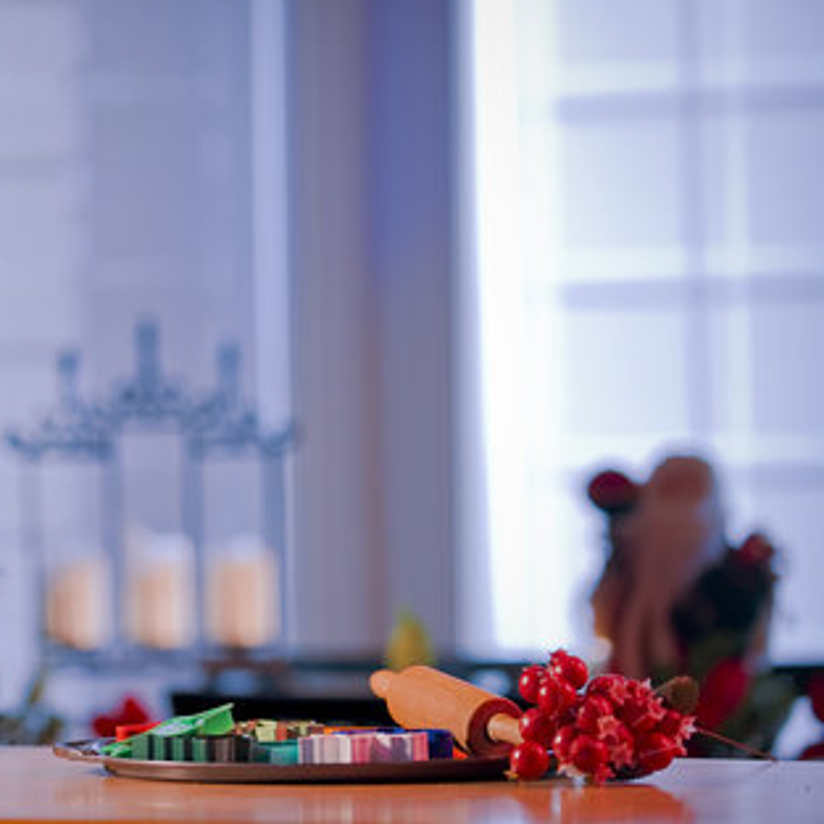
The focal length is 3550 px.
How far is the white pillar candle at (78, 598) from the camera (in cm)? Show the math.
Endpoints: (82, 557), (82, 650)
Physical span ≈ 15.7 cm
Span in pixels = 650 - 557 = 93 px
Distance from the camera = focal length * physical span / span in pixels = 3550 * 15.7 / 93 = 599.3 cm
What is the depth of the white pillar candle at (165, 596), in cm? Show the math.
Endpoints: (160, 532), (160, 649)
Physical span ≈ 19.9 cm
Span in pixels = 649 - 532 = 117 px
Distance from the camera = focal length * physical span / span in pixels = 3550 * 19.9 / 117 = 603.8 cm
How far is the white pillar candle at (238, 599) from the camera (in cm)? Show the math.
Endpoints: (243, 536), (243, 648)
Physical span ≈ 18.8 cm
Span in pixels = 648 - 536 = 112 px
Distance from the camera = focal length * physical span / span in pixels = 3550 * 18.8 / 112 = 595.9 cm
